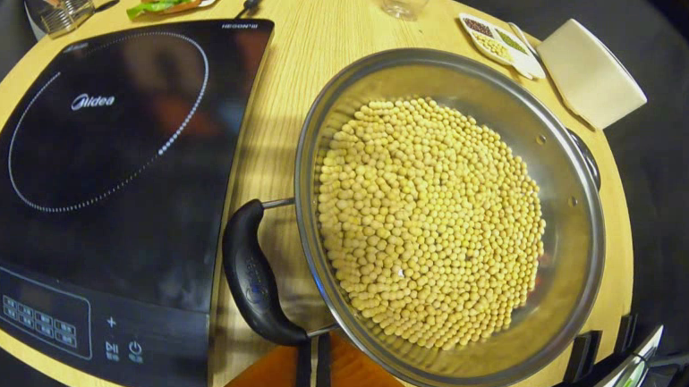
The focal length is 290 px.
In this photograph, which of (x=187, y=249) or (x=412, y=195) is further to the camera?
(x=412, y=195)

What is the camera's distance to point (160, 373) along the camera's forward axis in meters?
0.100

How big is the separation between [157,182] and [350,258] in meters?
0.131

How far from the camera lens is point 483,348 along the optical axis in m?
0.167

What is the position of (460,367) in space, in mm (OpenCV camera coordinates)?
(81, 125, 143)

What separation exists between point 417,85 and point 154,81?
212 mm

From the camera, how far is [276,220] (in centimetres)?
18.7

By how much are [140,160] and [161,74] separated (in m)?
0.091

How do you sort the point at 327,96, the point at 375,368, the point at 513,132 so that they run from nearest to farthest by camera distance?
the point at 375,368
the point at 327,96
the point at 513,132

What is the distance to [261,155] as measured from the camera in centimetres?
20.3

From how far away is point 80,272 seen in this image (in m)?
0.106

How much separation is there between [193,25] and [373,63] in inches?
7.26

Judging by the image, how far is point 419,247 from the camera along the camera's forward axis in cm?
19.7

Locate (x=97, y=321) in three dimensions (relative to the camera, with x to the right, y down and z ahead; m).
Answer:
(-0.137, 0.079, 0.099)

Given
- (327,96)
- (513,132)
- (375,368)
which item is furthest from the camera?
(513,132)

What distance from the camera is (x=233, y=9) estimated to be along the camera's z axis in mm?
292

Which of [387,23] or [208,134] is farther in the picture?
[387,23]

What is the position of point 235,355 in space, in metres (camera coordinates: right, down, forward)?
(-0.066, 0.115, 0.143)

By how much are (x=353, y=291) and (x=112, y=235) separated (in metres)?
0.152

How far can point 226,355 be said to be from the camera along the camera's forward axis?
141 millimetres

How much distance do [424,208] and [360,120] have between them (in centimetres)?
9.0

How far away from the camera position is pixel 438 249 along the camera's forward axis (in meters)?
0.201

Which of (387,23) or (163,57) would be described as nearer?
(163,57)
